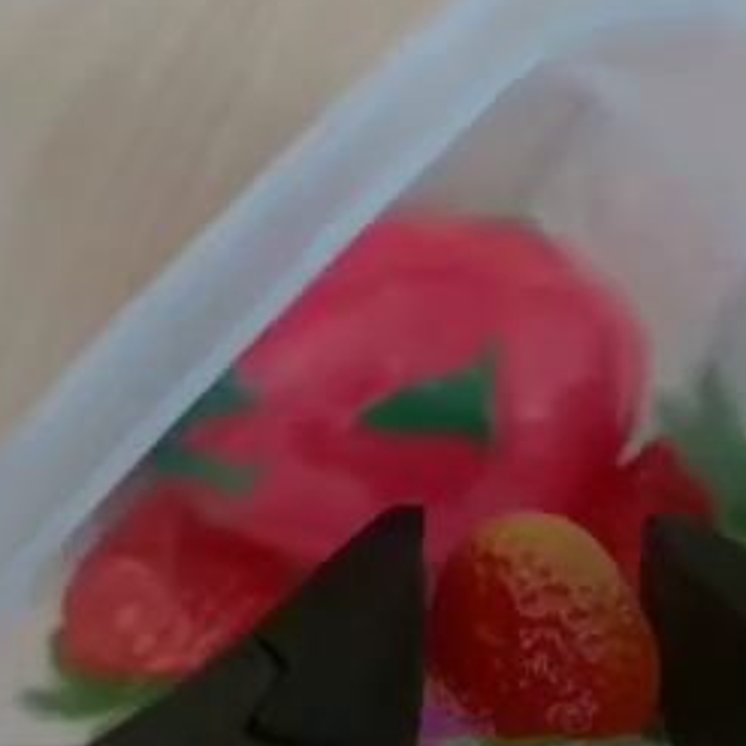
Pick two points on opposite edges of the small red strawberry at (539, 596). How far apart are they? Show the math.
Physical size: about 2.3 cm
Endpoints: (537, 513), (545, 737)
Apparent size = sqrt((545 - 537)^2 + (737 - 513)^2) = 224 px
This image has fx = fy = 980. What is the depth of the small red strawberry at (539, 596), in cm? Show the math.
Distance = focal length * physical size / apparent size = 980 * 2.3 / 224 = 10.1 cm
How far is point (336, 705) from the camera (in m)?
0.064
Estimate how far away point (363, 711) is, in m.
0.069
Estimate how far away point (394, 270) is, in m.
0.123
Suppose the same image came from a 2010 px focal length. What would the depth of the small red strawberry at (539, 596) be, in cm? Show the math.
Distance = focal length * physical size / apparent size = 2010 * 2.3 / 224 = 20.6 cm
